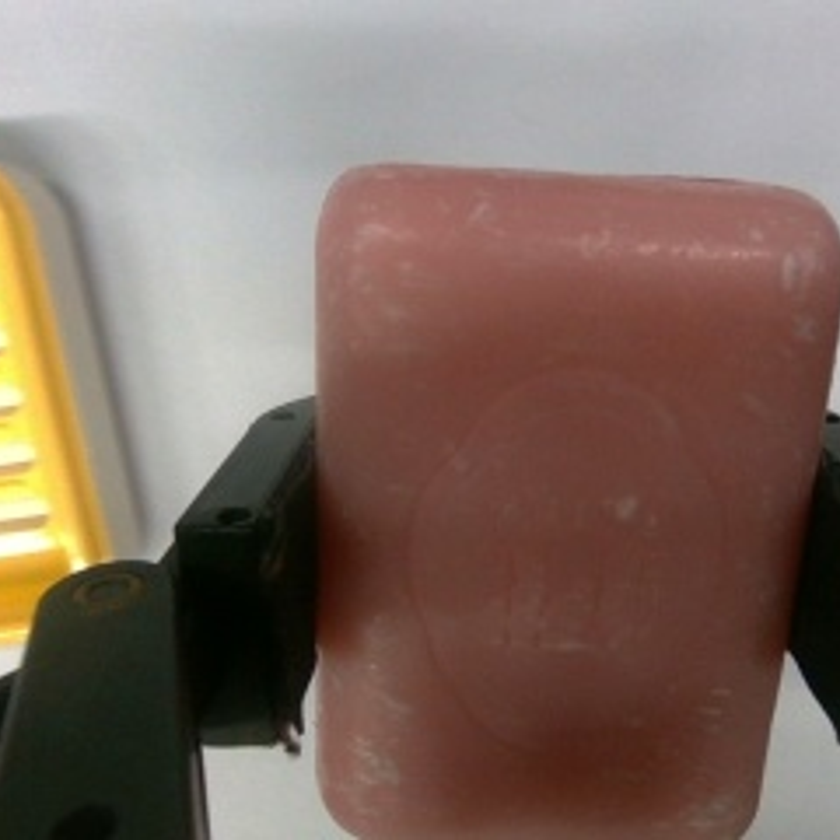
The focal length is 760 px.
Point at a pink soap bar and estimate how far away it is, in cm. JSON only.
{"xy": [579, 323], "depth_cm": 7.4}
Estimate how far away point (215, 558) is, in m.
0.071
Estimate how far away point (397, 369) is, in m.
0.075
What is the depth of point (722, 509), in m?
0.080
